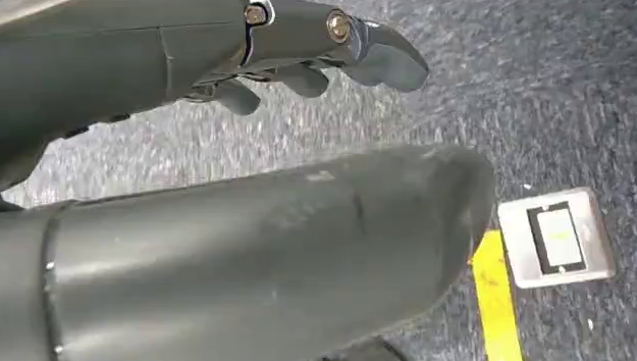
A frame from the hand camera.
At what distance from the camera does the spot at 569,227 appear in cm? Round it. -> 58
So how far away from us is the spot at 508,333 in this picture in cm? Round it. -> 60
Is the gap between the camera and the spot at 549,308 smaller than 30 centimetres? Write 1 for yes and 0 for no. -> 0
For this image, determine the depth of the spot at 437,71. Measure in cm. Round it. -> 69
What distance separates the spot at 437,71 from the spot at 549,308 in cm? Round it. -> 37
Distance of the spot at 554,48 from the lens in cm? Round it. -> 62
the camera and the spot at 561,91 less than 100 centimetres apart? Write 1 for yes and 0 for no. -> 1
